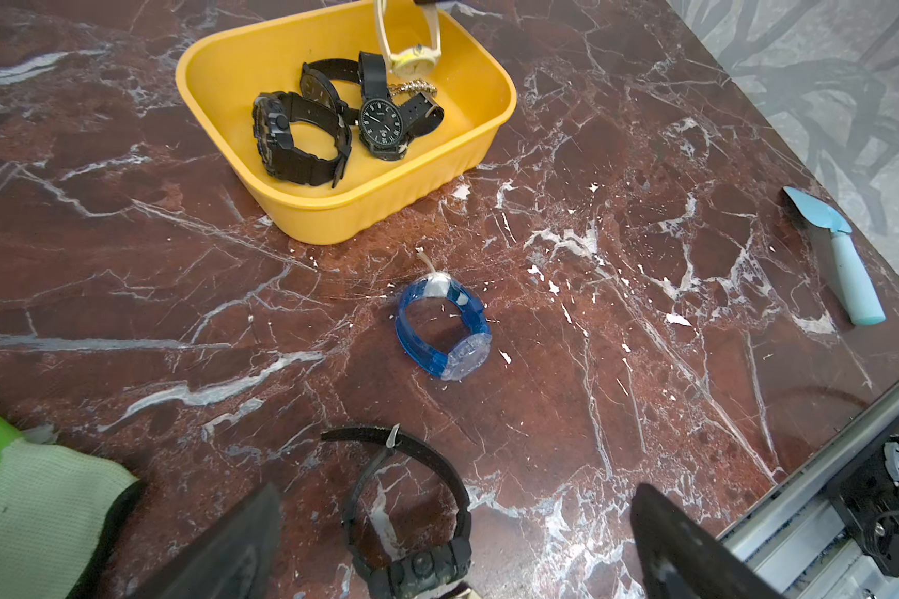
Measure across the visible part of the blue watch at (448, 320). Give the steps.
Physical size: about 6.7 cm
Edge pixels: (412, 358), (473, 296)
Size in the image = sqrt((473 - 412)^2 + (358 - 296)^2) = 87 px
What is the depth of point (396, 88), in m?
0.362
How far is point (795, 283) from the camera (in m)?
0.410
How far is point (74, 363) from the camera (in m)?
0.211
